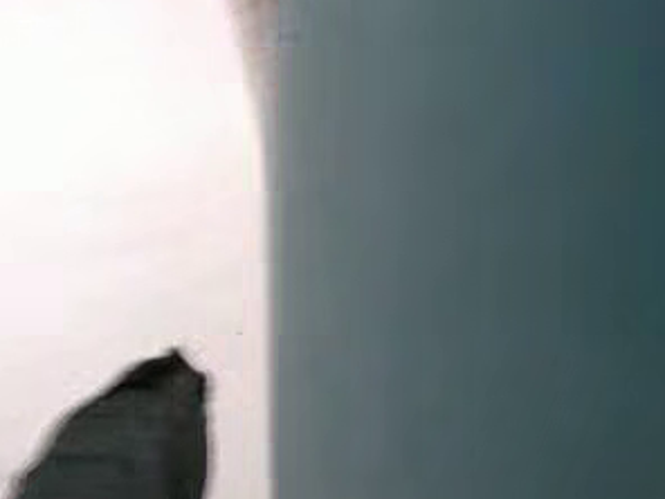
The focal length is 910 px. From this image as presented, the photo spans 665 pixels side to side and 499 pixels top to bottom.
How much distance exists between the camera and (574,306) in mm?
47

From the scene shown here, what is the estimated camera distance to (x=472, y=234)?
48 mm

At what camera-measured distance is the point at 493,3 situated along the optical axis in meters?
0.041

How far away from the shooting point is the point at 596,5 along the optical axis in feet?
0.132

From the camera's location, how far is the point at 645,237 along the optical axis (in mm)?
43

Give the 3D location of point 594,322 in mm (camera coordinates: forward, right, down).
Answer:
(46, 14, 4)

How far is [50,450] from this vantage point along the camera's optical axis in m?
0.081

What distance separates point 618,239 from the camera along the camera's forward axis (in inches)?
1.75

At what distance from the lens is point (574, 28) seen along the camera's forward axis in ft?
0.137

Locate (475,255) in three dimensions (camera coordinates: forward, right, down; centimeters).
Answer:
(4.8, 0.8, 0.0)

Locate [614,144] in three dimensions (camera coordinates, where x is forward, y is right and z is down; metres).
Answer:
(0.044, 0.014, -0.005)

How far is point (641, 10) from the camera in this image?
0.128 ft
